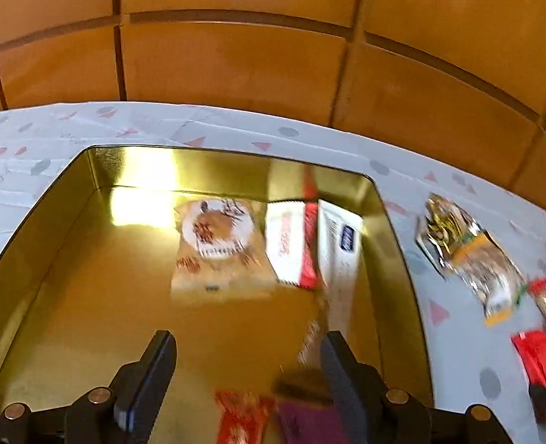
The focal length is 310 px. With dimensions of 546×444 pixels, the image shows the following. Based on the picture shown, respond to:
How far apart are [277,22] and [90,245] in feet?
1.295

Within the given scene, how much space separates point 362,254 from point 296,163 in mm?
100

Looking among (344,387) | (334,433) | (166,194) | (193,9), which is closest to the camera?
(344,387)

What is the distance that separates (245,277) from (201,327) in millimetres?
47

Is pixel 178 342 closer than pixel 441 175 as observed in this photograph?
Yes

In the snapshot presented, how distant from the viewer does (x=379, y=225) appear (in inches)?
9.45

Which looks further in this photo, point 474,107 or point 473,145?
point 473,145

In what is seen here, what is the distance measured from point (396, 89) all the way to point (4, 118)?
0.767m

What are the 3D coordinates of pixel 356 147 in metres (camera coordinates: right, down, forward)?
(0.121, -0.109, 0.425)

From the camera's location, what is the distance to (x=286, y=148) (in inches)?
15.33

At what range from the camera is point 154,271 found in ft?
0.731

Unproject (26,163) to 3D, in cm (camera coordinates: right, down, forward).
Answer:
(-33.9, -9.4, 31.9)

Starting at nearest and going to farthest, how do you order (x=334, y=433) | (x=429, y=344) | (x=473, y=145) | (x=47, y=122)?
(x=334, y=433)
(x=429, y=344)
(x=47, y=122)
(x=473, y=145)

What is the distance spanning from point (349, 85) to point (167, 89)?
1.001 ft

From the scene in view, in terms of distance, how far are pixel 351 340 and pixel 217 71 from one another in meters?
0.438

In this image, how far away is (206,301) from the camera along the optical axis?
21.3 centimetres

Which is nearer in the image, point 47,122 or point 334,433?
point 334,433

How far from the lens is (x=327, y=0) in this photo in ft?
1.146

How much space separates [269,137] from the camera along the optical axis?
40.4 cm

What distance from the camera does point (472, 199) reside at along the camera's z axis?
1.318 feet

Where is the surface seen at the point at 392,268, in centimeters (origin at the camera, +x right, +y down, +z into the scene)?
(8.7, 3.2, 20.9)

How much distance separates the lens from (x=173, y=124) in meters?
0.402

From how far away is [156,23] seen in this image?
0.395 metres
